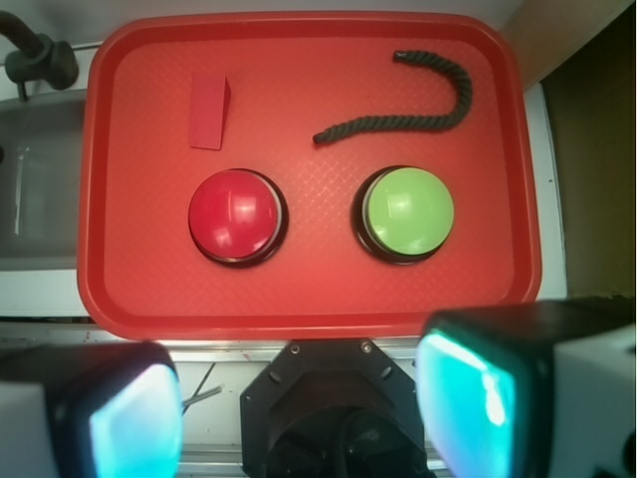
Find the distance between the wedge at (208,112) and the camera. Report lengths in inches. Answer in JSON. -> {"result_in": 11.8}
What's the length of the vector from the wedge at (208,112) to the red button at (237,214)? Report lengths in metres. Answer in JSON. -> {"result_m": 0.107}
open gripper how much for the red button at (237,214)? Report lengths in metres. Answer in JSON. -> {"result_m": 0.080}
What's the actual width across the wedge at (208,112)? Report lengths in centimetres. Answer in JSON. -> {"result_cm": 3.3}
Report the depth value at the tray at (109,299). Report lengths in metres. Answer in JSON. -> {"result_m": 0.293}
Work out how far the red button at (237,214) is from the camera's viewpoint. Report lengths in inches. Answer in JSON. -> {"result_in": 10.7}
